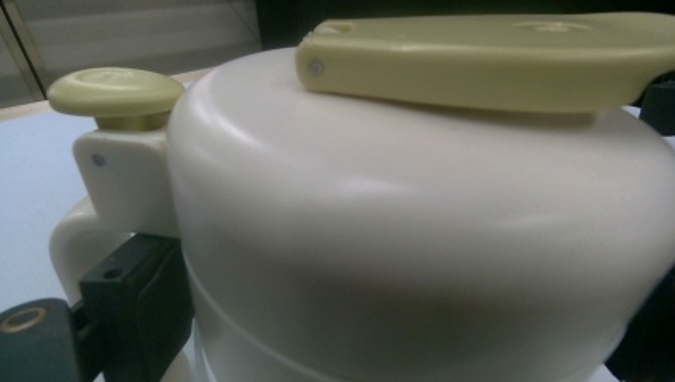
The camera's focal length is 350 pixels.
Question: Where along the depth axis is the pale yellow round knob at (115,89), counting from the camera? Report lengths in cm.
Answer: around 6.2 centimetres

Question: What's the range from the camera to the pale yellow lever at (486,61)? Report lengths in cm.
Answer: around 4.8 centimetres

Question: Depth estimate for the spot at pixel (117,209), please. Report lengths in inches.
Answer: around 2.8 inches

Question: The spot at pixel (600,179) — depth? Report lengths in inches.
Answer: around 1.8 inches

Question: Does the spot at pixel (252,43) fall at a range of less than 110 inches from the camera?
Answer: yep

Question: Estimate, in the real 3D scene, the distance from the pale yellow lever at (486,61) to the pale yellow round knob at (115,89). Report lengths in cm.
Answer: around 6.3 centimetres

